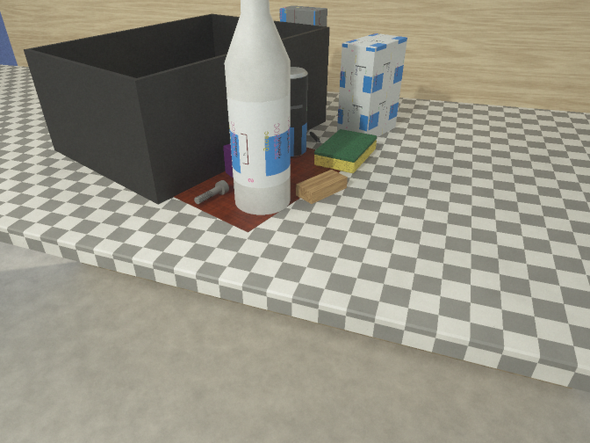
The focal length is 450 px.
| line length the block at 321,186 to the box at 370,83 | 222 millimeters |
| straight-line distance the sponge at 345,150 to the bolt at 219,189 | 209 millimeters |
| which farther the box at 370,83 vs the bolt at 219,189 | the box |
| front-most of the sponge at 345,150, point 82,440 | the sponge at 345,150 |
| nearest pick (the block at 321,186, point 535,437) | the block at 321,186 |
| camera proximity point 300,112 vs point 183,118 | point 183,118 |
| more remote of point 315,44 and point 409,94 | point 409,94 |
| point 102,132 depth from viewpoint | 621 millimeters |
